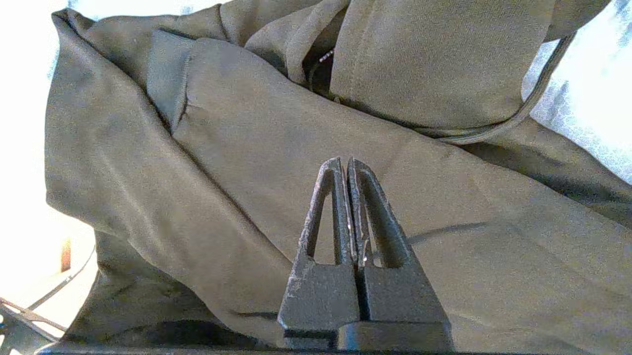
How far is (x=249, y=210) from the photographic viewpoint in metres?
0.306

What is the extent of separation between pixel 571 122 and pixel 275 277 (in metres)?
0.276

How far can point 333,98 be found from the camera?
0.787 ft

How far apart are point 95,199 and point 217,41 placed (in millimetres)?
241

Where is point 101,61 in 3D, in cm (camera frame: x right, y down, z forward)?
(-22.0, -11.9, 32.2)

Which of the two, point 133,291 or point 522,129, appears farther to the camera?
point 133,291

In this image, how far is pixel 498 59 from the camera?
172mm

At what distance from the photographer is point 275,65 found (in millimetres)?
256

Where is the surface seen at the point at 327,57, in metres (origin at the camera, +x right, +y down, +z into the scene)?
(0.007, -0.088, 0.232)

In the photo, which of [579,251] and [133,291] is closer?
[579,251]

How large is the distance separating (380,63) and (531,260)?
0.168 meters

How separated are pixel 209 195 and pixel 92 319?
224 millimetres

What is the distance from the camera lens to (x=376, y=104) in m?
0.226

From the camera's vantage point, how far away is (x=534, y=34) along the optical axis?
158 mm

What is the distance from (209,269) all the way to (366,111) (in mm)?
238

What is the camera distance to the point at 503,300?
226mm

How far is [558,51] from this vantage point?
188 mm

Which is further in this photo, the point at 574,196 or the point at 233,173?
the point at 233,173

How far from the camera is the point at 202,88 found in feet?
0.938

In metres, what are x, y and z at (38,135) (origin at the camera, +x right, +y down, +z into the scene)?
(-0.363, -0.056, 0.410)

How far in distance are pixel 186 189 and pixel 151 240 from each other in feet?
0.271
